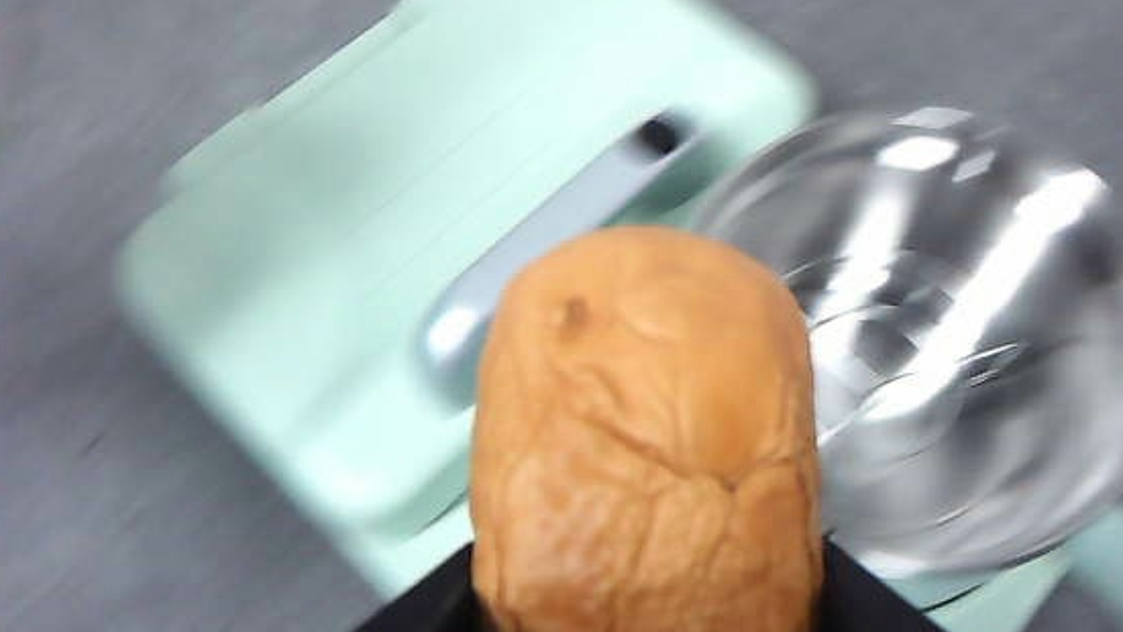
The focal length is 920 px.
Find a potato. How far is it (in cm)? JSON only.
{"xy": [647, 541], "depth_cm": 10.5}
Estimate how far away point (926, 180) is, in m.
0.32
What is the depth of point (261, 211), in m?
0.37
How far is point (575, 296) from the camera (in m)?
0.12
